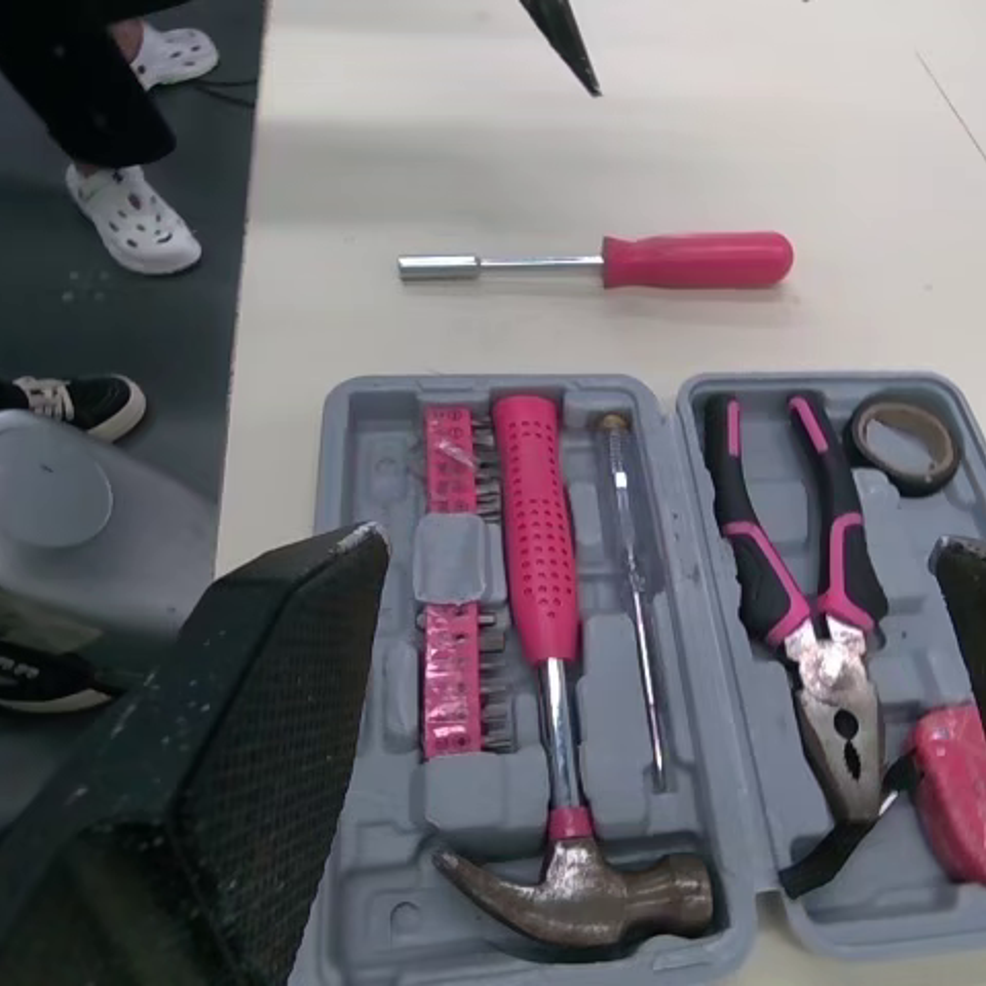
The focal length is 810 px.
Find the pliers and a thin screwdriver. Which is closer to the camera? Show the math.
Pliers: pixel (839, 717), depth ≈ 24.8 cm
Thin screwdriver: pixel (615, 430), depth ≈ 29.4 cm
Depths: 24.8 < 29.4
Closer: pliers
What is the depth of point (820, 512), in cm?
28.6
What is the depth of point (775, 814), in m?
0.227
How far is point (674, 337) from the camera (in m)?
0.347
